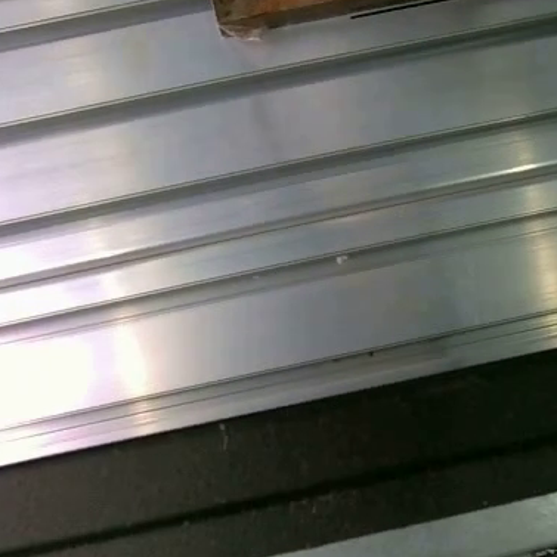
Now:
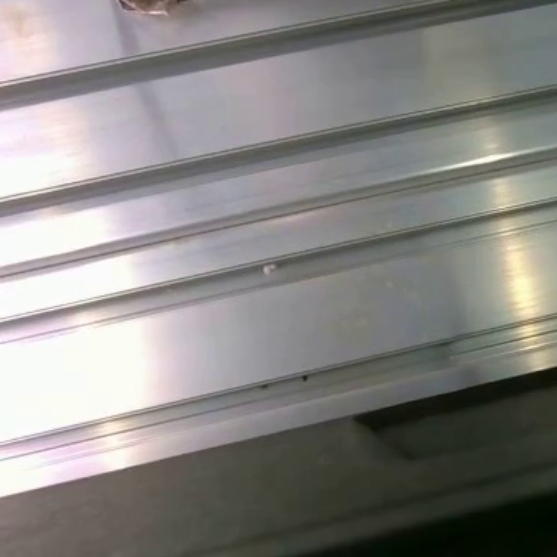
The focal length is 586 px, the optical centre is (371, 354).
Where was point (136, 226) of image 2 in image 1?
[231, 221]
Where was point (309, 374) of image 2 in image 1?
[376, 350]
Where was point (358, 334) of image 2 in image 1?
[413, 315]
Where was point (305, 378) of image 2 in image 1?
[371, 354]
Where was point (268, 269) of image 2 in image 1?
[340, 260]
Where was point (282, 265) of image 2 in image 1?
[353, 256]
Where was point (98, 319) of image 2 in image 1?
[198, 298]
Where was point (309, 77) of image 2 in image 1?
[376, 95]
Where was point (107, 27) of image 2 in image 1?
[208, 52]
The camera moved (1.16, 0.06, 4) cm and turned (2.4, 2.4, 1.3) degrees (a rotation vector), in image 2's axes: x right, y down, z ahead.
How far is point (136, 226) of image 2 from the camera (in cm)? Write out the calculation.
Match in image 1: (231, 221)
Lens distortion: small
Corrected for the turn = (231, 221) rotated by (-2.4, -2.4, -1.3) degrees = (203, 249)
Disparity in x = 203 - 136 = 67 px
Pixels from centre = 203 - 371 = -168 px
Depth = (focal length * move right - pixels from centre * move ahead) / disparity = (586 * 1.16 - (-168) * 4) / 67 = (679.76 - (-672)) / 67 = 1351.76 / 67 = 20.2 cm
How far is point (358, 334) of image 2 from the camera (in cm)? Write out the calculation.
Match in image 1: (413, 315)
Lens distortion: small
Corrected for the turn = (413, 315) rotated by (-2.4, -2.4, -1.3) degrees = (388, 339)
Disparity in x = 388 - 358 = 30 px
Pixels from centre = 388 - 371 = 17 px
Depth = (focal length * move right - pixels from centre * move ahead) / disparity = (586 * 1.16 - 17 * 4) / 30 = (679.76 - 68) / 30 = 611.76 / 30 = 20.4 cm
